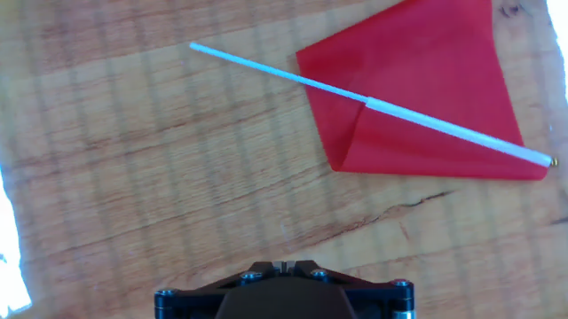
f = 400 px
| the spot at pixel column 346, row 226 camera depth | 34.6cm |
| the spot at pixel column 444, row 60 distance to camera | 33.4cm |
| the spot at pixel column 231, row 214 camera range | 34.6cm |
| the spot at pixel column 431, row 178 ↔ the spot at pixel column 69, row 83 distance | 31.9cm |
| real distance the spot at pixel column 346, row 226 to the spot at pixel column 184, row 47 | 20.6cm |
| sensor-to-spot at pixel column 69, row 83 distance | 34.2cm |
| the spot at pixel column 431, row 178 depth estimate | 34.3cm |
